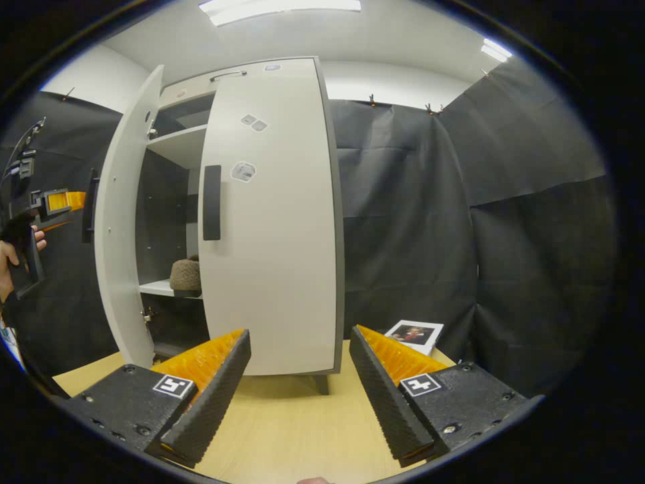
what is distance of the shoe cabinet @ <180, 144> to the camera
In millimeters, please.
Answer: 450 millimeters.
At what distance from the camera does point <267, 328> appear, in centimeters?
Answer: 35.8 centimeters.
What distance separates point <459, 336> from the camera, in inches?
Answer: 35.1 inches.
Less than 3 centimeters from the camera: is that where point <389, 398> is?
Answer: No.
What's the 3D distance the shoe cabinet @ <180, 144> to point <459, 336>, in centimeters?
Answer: 152.9 centimeters.
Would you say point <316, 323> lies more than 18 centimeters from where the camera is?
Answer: Yes.
